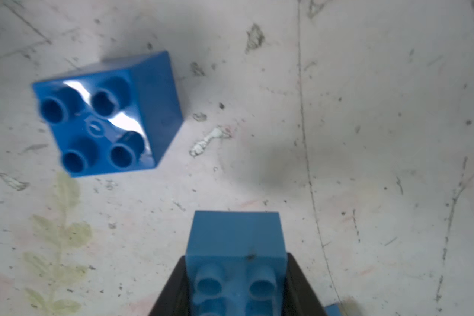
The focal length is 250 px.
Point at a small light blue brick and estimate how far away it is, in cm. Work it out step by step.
Pixel: (236, 254)
Endpoints: (187, 271), (285, 273)
Span in pixels = √((285 - 187)² + (273 - 271)²) = 98 px
Physical span ≈ 3.1 cm
Distance = focal length · physical span / span in pixels = 250 · 3.1 / 98 = 7.9 cm
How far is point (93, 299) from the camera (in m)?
0.17
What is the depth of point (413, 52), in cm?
10.1
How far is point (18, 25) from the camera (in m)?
0.11
